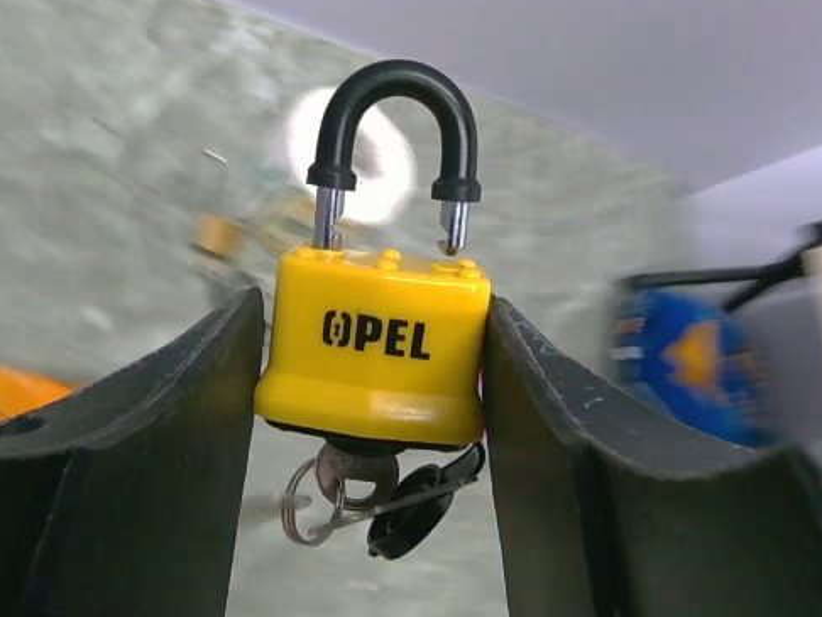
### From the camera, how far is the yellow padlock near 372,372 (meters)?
About 0.127 m

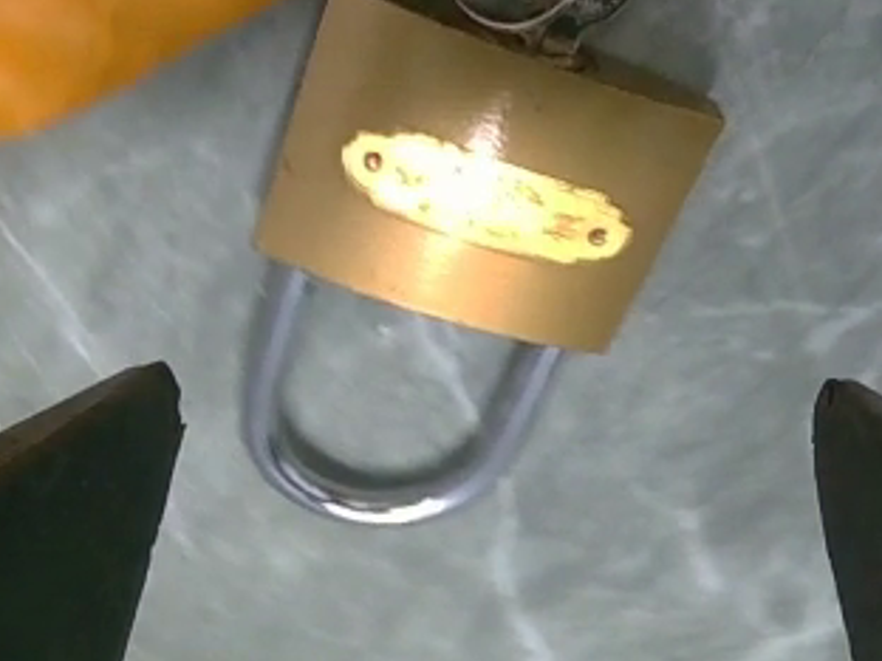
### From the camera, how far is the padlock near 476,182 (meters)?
About 0.181 m

